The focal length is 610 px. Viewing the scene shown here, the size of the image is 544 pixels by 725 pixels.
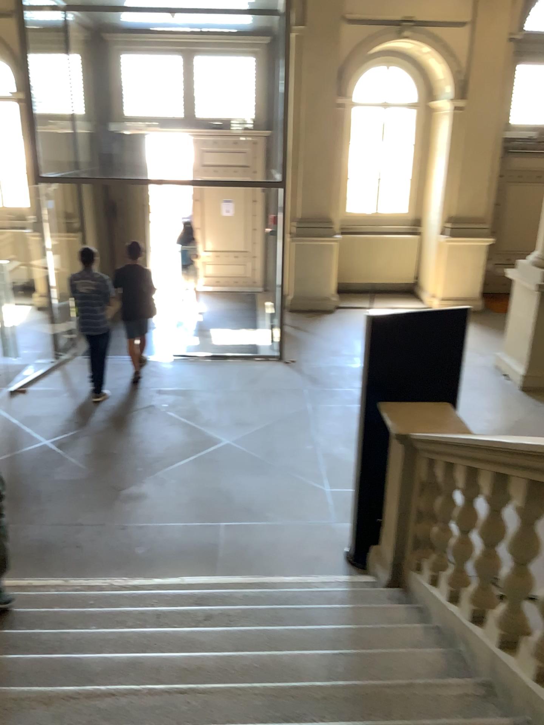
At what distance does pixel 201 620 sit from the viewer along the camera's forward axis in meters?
3.11

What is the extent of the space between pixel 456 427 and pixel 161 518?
251cm

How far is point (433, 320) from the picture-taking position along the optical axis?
153 inches

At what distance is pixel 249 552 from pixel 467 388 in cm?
192

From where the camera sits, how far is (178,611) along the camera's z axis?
3.25 metres

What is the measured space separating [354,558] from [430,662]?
1665 mm

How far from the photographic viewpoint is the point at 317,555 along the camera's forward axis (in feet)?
14.1

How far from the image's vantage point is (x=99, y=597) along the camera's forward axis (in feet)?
11.3

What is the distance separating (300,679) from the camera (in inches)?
93.8

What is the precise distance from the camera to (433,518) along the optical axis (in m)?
3.38

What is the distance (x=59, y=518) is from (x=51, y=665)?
7.78ft

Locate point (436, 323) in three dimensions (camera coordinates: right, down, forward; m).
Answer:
(1.06, -0.20, 3.87)

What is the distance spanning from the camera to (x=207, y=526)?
4.66 m

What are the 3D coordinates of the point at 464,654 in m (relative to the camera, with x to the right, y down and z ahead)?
(0.85, 1.31, 2.65)

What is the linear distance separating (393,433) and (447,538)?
662mm

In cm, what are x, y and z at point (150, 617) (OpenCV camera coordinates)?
(-63, 137, 315)

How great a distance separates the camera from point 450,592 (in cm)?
309
